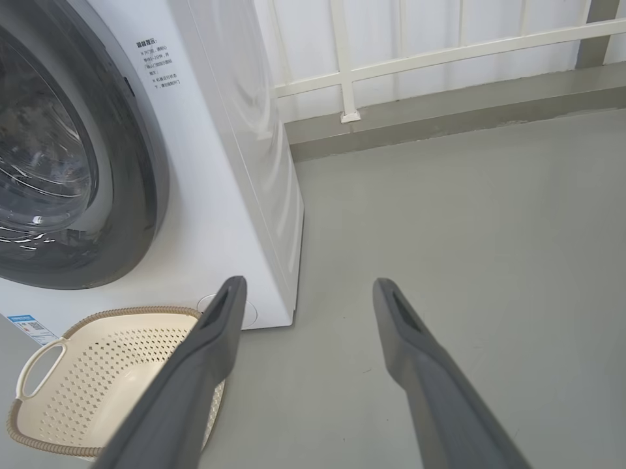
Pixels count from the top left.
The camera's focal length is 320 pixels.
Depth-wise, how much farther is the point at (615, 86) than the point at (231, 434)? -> 47.9 centimetres
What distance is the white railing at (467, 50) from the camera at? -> 100.4 centimetres
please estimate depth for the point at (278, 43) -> 99.6 centimetres
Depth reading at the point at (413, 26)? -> 98.5 centimetres
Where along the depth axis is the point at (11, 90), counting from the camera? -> 35.9 centimetres
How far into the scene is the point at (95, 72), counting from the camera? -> 28.0 centimetres
